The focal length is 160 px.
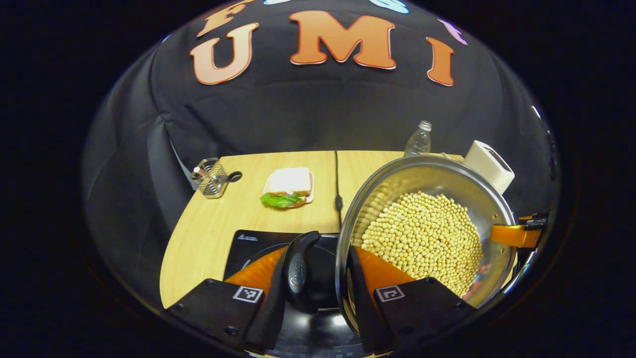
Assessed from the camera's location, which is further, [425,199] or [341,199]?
[341,199]

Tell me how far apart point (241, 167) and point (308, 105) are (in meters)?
0.34

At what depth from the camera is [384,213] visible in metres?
0.19

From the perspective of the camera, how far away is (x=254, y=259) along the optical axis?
227 millimetres

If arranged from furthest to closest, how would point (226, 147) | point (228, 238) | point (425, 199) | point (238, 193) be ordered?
1. point (226, 147)
2. point (238, 193)
3. point (228, 238)
4. point (425, 199)

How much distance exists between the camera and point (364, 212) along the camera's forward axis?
0.549 ft

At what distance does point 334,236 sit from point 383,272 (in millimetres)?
198

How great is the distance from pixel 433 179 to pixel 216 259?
441 mm

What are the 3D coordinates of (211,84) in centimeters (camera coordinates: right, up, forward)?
(-39.2, 40.0, 37.4)

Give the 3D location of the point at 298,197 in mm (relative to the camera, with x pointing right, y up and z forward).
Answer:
(-44, -46, 366)

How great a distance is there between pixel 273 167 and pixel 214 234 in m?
0.31

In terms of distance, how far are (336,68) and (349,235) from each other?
1.616 ft

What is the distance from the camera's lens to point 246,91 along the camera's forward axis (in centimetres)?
42.0

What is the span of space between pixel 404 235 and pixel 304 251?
129 mm

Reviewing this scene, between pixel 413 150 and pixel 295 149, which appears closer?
pixel 413 150

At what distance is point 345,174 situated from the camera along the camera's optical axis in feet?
1.57

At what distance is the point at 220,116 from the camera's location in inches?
19.15

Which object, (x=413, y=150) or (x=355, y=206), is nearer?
(x=355, y=206)

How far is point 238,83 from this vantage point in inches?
15.42

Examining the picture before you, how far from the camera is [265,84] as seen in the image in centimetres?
40.9

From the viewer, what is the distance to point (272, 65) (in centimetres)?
35.0

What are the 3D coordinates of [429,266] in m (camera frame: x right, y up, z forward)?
(0.136, -0.119, 0.128)

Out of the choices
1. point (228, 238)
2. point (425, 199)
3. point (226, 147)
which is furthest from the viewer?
point (226, 147)
